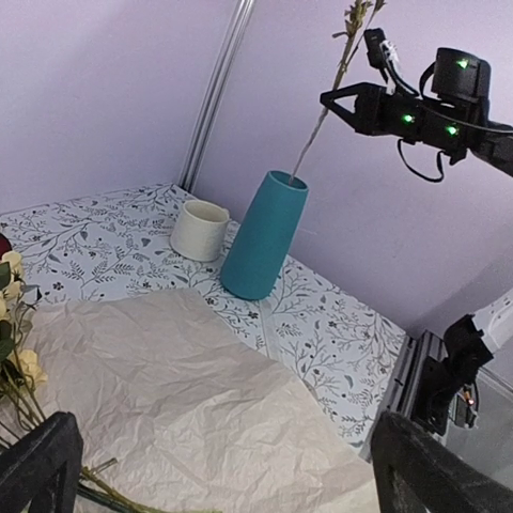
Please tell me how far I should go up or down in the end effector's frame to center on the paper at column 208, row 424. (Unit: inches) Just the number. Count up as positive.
-9.7
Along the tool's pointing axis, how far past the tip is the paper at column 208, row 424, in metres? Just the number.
0.192
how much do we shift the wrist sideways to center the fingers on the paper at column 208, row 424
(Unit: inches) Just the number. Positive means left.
+0.8
